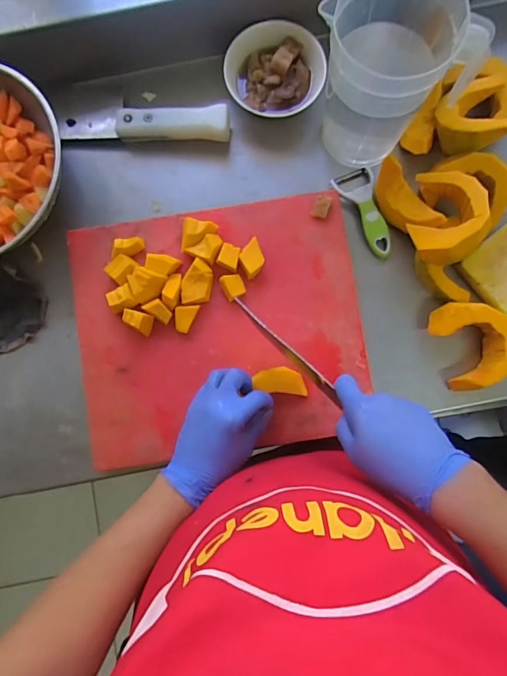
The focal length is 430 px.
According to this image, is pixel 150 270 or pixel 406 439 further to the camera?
pixel 150 270

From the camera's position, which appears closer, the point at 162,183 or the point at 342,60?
the point at 342,60

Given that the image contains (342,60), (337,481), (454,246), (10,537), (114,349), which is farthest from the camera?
(10,537)

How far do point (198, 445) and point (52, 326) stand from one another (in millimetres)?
308

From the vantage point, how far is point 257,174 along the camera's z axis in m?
0.647

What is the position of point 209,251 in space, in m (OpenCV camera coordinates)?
(-0.060, -0.118, 0.579)

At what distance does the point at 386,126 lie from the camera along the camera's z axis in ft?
1.777

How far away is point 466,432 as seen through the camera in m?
1.375

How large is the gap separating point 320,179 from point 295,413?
1.143 feet

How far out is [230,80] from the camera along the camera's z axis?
1.997 feet

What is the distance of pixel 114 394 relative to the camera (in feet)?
1.937

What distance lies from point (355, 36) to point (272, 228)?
266mm

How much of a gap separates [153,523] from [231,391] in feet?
0.530

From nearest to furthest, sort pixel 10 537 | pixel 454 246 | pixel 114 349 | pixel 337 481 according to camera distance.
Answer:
pixel 337 481 → pixel 454 246 → pixel 114 349 → pixel 10 537

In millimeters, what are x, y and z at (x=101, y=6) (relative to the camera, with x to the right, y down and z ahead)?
(-199, -435, 557)

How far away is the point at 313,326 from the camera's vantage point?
0.589 metres

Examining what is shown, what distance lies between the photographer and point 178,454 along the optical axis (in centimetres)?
50.3

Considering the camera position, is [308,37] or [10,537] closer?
[308,37]

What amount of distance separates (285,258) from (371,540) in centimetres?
39.9

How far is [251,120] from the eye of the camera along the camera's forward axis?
62.1cm

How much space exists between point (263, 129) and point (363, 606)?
60.2 centimetres

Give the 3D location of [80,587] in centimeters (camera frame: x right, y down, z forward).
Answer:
(-15.7, 22.7, 38.6)

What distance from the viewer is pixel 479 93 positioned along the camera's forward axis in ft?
1.962
